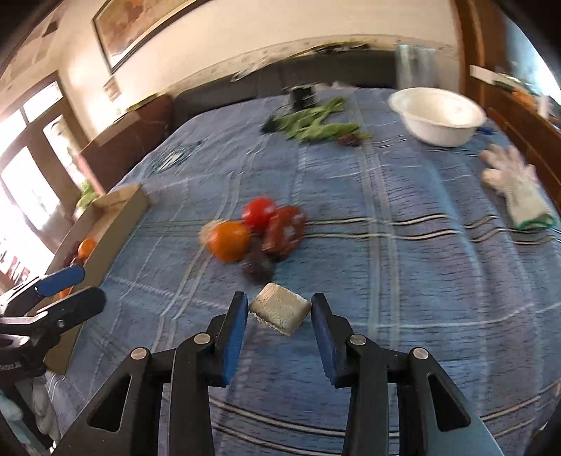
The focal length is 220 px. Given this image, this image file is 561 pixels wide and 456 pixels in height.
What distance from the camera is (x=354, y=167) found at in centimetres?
21.3

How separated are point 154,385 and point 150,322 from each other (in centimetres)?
12.3

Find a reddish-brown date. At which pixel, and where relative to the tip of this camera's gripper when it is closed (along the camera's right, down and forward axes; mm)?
[285, 230], offset (5, -45, 31)

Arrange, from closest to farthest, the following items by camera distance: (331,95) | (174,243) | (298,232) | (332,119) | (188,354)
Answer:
1. (188,354)
2. (298,232)
3. (174,243)
4. (332,119)
5. (331,95)

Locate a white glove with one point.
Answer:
(515, 189)

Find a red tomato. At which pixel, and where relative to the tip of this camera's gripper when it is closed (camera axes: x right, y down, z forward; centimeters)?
(258,211), offset (-1.6, -6.2, 4.7)

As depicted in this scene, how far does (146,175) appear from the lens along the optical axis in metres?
0.402

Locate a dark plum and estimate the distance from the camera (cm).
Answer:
(258, 266), 15.1 cm

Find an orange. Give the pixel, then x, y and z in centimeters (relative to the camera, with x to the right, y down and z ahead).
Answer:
(230,240), at (-3.6, -0.1, 16.2)

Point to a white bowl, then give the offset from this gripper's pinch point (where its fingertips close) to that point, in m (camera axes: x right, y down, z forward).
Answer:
(438, 116), offset (0.261, -0.240, 0.099)

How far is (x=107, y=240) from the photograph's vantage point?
218 mm

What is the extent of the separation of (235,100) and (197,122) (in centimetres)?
84.0

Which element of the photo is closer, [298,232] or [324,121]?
[298,232]

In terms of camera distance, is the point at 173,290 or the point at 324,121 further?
the point at 324,121

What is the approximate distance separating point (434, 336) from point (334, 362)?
8.4 cm

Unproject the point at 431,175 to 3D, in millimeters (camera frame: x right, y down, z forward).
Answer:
(160, -69, 173)

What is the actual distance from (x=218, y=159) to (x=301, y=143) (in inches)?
5.46

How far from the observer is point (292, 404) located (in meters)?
0.097

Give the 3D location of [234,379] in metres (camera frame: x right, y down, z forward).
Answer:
(-0.027, 0.086, 0.115)

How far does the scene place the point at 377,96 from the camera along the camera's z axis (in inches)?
14.92

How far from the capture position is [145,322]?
15.8 centimetres

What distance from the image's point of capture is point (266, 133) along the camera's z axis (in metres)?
0.347

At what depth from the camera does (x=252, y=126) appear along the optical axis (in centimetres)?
39.9
